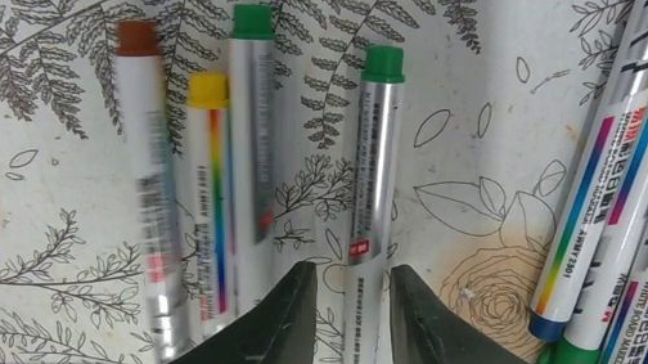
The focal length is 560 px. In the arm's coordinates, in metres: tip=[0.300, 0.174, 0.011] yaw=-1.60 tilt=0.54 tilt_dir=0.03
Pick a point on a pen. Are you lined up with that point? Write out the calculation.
Pen: pixel (644, 70)
Going straight down, the gripper lands at: (353, 273)
Gap right in the image ≈ 0.066 m
Gap up in the image ≈ 0.054 m
Image right, in the arm's axes = (cos(yaw), sin(yaw)) = (cos(-1.60), sin(-1.60)) = (-0.029, -1.000)
Image up, in the arm's axes = (-sin(yaw), cos(yaw)) = (1.000, -0.029)
Move = gap right × image right + gap up × image up = 0.066 × (-0.029, -1.000) + 0.054 × (1.000, -0.029) = (0.052, -0.068) m
Goal = tip + move = (0.300, 0.174) + (0.052, -0.068) = (0.352, 0.106) m
Length of the move = √(0.052² + (-0.068)²) = 0.086 m
Lined up (within 0.02 m)? 0.086 ≥ 0.02, so no
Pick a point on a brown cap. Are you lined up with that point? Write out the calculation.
Brown cap: pixel (136, 37)
Going straight down, the gripper lands at: (353, 273)
Gap right in the image ≈ -0.051 m
Gap up in the image ≈ 0.062 m
Image right, in the arm's axes = (cos(yaw), sin(yaw)) = (cos(-1.60), sin(-1.60)) = (-0.029, -1.000)
Image up, in the arm's axes = (-sin(yaw), cos(yaw)) = (1.000, -0.029)
Move = gap right × image right + gap up × image up = -0.051 × (-0.029, -1.000) + 0.062 × (1.000, -0.029) = (0.063, 0.049) m
Goal = tip + move = (0.300, 0.174) + (0.063, 0.049) = (0.363, 0.223) m
Length of the move = √(0.063² + 0.049²) = 0.080 m
Lined up (within 0.02 m)? 0.080 ≥ 0.02, so no
